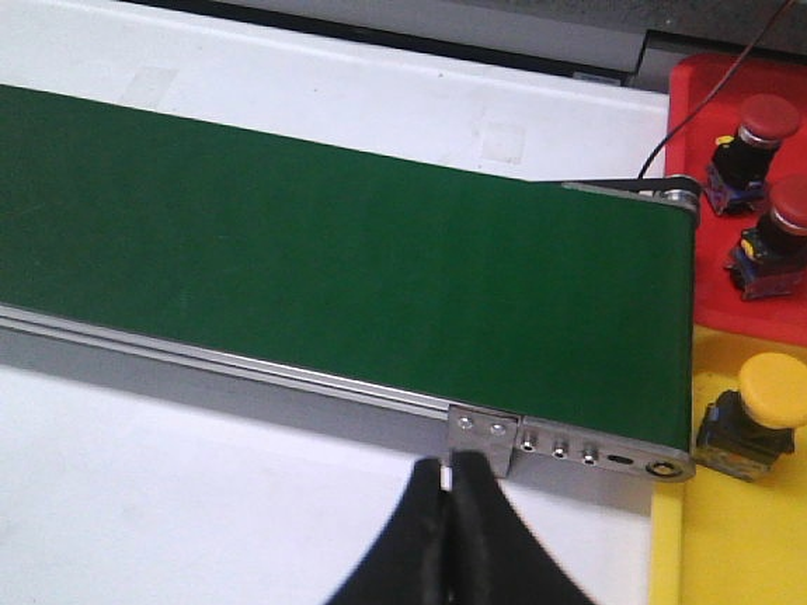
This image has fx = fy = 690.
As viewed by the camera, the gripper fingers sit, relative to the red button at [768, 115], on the left.
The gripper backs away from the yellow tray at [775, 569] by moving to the left.
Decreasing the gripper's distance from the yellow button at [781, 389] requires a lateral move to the right.
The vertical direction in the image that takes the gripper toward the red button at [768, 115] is up.
